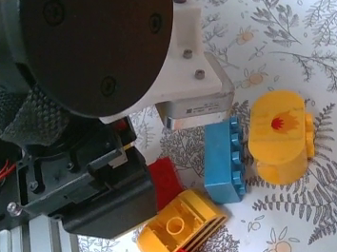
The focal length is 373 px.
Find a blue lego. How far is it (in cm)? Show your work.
Location: (222, 159)
Edge pixels: (204, 161), (243, 159)
Span in pixels = sqrt((243 - 204)^2 + (161 - 159)^2) = 39 px
Physical span ≈ 2.7 cm
Depth = focal length * physical span / span in pixels = 373 * 2.7 / 39 = 25.8 cm
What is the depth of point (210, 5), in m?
0.410
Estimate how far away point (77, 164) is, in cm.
19.3
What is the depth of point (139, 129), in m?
0.348
